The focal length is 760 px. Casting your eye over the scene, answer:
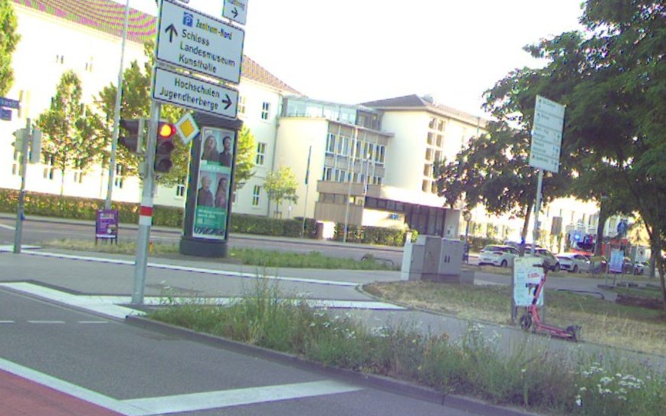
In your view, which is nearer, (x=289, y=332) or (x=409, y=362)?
(x=409, y=362)

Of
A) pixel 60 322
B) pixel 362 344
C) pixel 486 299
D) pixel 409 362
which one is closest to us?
pixel 409 362

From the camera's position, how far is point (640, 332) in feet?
47.1

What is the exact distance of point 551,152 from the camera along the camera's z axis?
46.0ft

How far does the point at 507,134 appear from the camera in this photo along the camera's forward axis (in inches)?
1382

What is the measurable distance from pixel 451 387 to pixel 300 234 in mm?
51062

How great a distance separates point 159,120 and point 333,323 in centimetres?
4206

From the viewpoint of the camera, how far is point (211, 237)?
975 inches

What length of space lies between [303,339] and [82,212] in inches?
1453

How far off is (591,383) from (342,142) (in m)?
69.7

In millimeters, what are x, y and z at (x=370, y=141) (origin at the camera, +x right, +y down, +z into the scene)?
(4104, -6680, 79386)

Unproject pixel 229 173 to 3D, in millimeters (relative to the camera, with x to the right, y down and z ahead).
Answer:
(-3268, -1057, 25062)

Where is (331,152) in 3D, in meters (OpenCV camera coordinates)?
(0.01, -5.32, 76.02)

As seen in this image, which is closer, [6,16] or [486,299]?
[486,299]

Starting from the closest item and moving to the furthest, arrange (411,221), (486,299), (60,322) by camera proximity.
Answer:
(60,322) < (486,299) < (411,221)

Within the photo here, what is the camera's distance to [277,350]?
9626mm

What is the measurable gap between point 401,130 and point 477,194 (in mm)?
43488

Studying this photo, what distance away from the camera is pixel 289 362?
365 inches

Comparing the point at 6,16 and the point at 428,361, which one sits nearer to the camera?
the point at 428,361

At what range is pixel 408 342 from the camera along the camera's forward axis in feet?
29.5

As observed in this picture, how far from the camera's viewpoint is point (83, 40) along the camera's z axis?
199ft

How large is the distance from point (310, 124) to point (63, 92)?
3070 centimetres

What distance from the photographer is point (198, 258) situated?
2447 cm
